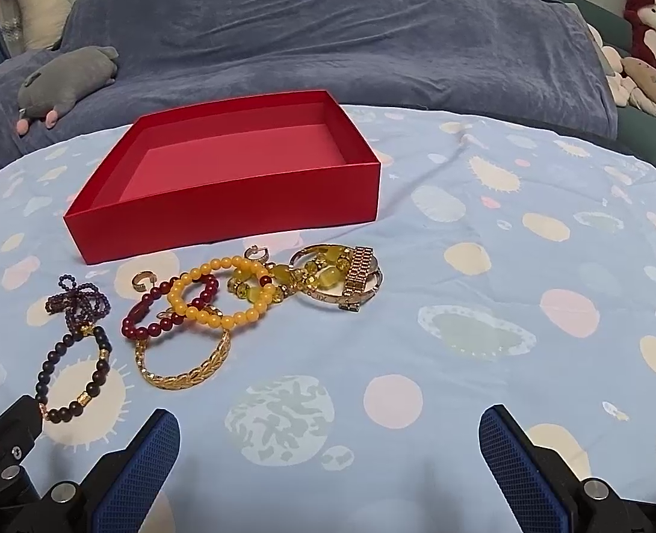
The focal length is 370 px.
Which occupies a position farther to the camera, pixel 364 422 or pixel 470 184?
pixel 470 184

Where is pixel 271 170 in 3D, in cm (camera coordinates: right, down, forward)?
(-5.6, -9.6, 36.0)

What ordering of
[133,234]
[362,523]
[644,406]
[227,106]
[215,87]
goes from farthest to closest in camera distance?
[215,87]
[227,106]
[133,234]
[644,406]
[362,523]

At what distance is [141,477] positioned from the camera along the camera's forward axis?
0.08 m

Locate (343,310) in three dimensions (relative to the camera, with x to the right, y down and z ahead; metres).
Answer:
(0.009, 0.026, 0.218)

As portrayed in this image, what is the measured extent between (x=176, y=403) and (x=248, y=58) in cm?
125.1

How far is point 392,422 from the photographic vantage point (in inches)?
6.40

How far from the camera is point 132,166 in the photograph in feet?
1.23

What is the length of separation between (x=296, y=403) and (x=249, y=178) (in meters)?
0.15

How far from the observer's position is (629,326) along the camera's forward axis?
7.90 inches

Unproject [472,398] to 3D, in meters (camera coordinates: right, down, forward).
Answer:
(0.073, 0.065, 0.170)

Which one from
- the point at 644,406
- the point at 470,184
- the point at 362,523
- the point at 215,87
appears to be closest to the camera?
the point at 362,523

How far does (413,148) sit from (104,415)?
387mm

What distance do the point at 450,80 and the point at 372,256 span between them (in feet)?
3.07

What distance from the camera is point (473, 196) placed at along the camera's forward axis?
1.042 ft

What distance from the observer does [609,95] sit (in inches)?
37.96

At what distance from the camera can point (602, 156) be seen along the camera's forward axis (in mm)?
454

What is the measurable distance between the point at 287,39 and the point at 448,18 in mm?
585

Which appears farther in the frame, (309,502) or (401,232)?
(401,232)

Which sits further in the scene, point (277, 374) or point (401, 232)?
point (401, 232)

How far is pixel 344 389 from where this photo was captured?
0.18 m

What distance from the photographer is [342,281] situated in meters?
0.23

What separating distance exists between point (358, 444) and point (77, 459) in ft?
0.47
